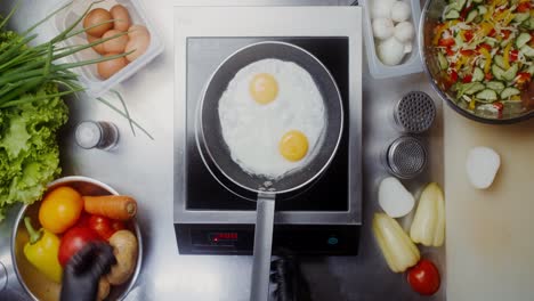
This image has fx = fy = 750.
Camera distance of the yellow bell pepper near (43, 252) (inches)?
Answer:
Looks like 50.3 inches.
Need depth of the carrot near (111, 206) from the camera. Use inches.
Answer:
The carrot near (111, 206) sits about 49.8 inches away.
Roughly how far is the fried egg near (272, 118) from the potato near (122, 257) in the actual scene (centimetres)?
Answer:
My estimate is 33.9 centimetres.
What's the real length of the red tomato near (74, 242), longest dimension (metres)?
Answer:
I'd say 0.070 metres.
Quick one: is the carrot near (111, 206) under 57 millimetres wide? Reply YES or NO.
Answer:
YES
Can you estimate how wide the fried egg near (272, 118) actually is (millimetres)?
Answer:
My estimate is 195 millimetres.
